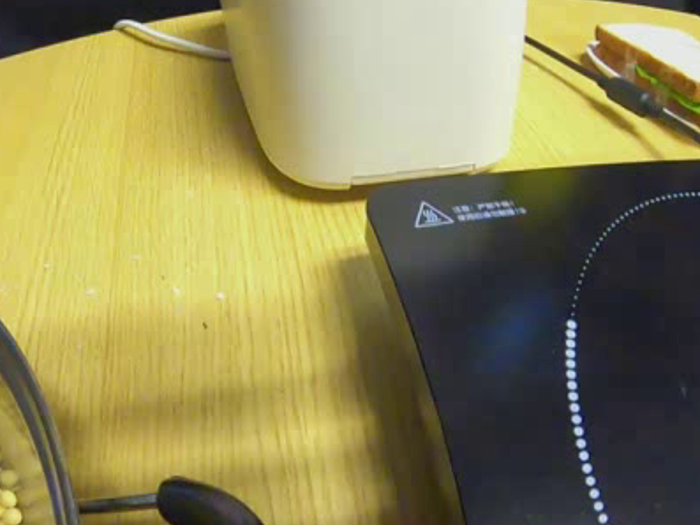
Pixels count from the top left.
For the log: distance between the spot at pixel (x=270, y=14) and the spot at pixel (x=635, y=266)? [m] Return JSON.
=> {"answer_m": 0.172}
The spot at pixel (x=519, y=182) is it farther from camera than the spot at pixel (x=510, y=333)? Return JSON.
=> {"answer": true}
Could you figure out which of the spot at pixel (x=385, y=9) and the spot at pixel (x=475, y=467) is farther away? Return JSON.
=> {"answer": "spot at pixel (x=385, y=9)"}
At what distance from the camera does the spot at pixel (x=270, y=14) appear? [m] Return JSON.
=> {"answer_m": 0.209}
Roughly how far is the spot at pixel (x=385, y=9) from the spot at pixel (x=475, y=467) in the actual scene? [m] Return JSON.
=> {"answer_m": 0.180}
